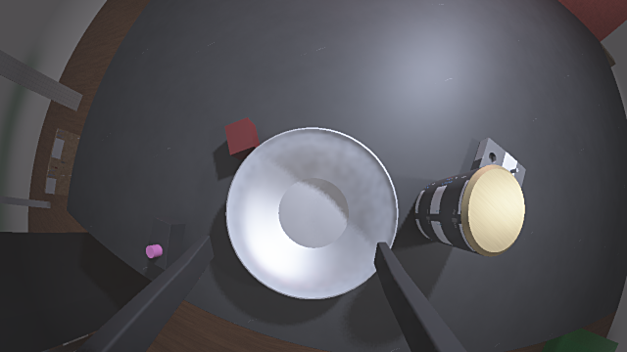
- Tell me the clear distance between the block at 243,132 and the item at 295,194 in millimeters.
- 17 millimeters
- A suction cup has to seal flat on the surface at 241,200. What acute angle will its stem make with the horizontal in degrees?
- 34 deg
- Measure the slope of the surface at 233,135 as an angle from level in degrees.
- 0 deg
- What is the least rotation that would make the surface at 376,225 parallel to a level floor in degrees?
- 43 deg
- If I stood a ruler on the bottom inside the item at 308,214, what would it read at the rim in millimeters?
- 46 millimeters
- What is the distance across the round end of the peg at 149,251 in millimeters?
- 16 millimeters
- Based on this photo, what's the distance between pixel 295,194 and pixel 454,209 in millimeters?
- 167 millimeters
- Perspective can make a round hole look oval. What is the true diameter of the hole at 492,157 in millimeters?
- 14 millimeters
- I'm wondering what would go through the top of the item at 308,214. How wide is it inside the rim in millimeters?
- 165 millimeters
